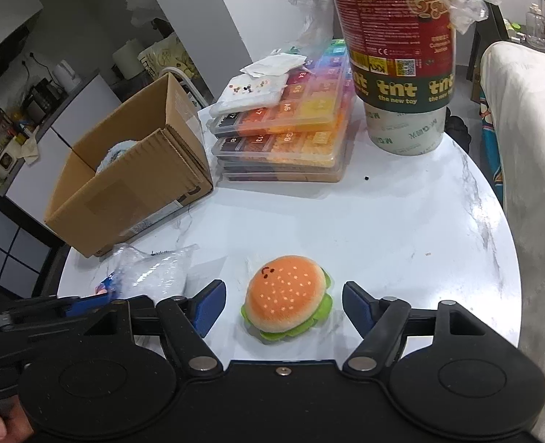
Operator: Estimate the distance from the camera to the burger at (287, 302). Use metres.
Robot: 0.169m.
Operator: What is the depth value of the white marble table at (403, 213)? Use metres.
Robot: 0.206m.
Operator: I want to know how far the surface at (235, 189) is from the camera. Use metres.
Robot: 0.288m.
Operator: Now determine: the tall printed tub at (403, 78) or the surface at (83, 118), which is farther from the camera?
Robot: The surface at (83, 118).
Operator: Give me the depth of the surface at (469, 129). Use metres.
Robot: 1.015m.
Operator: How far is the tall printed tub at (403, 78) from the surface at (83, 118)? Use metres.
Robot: 1.822m.
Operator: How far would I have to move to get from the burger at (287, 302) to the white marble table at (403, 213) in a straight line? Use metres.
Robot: 0.121m.
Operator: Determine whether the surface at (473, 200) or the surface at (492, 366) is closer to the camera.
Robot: The surface at (492, 366).
